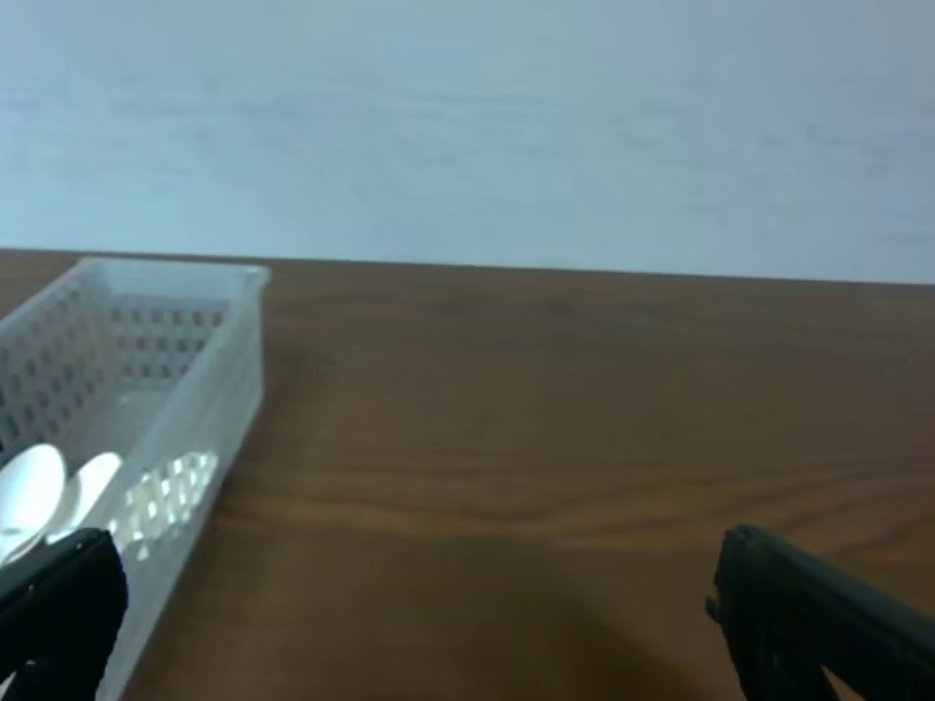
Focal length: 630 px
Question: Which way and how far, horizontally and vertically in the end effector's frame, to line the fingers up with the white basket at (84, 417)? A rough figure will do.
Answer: 0.21 metres to the left, 0.14 metres down

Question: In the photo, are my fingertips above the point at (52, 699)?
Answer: yes

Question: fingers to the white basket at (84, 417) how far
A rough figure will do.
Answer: 0.37 metres

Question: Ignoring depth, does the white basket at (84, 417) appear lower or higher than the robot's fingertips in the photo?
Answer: higher

